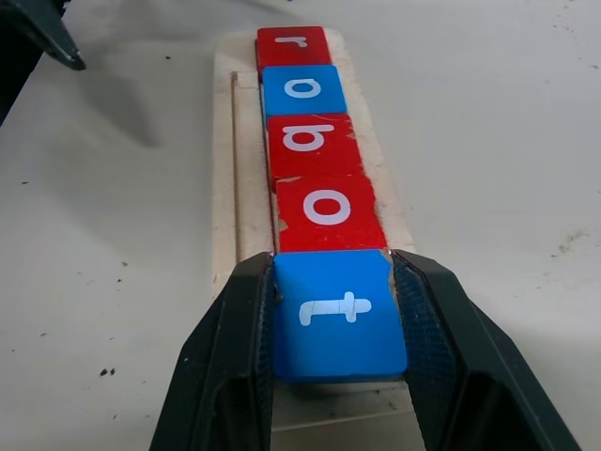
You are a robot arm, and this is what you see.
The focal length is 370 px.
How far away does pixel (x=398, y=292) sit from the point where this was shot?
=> 0.091 meters
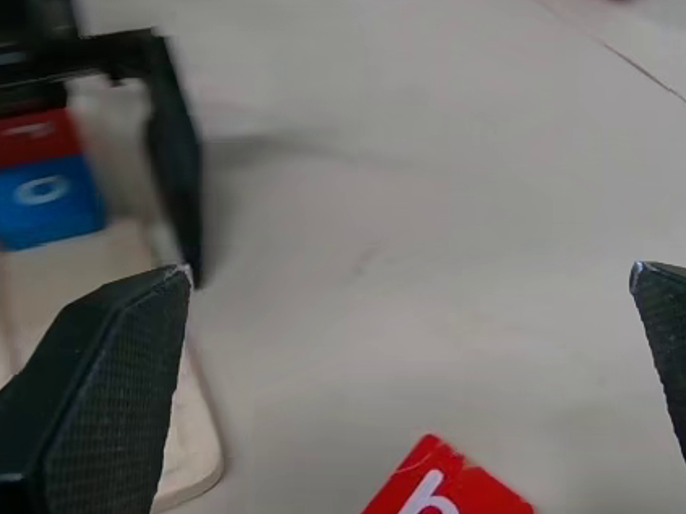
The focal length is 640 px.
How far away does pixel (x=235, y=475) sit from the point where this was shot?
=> 0.153 meters
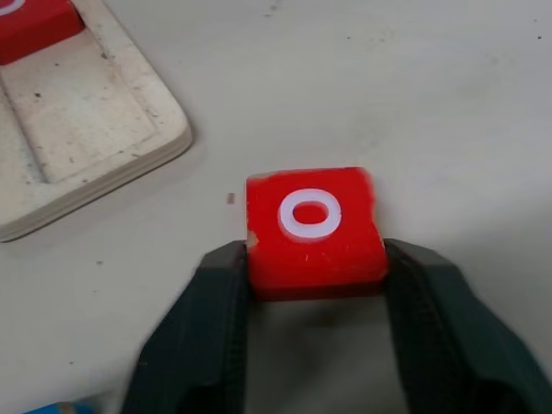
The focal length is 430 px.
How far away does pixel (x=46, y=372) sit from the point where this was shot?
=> 0.090 meters
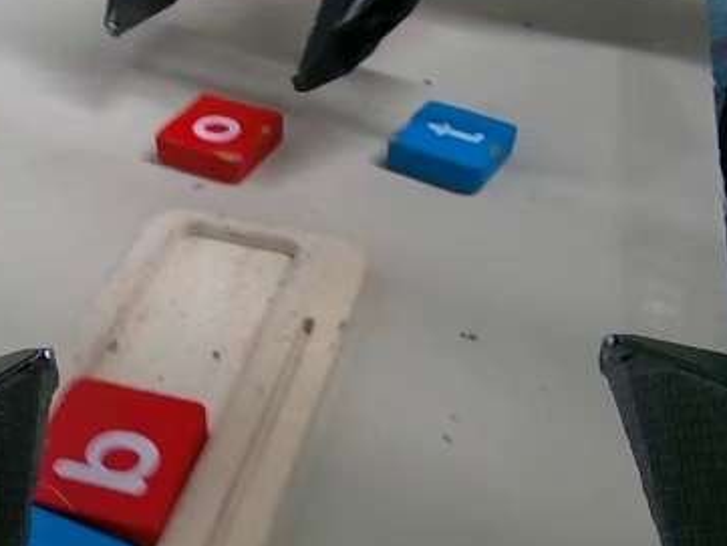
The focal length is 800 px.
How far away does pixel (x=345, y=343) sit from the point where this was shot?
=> 0.194 meters
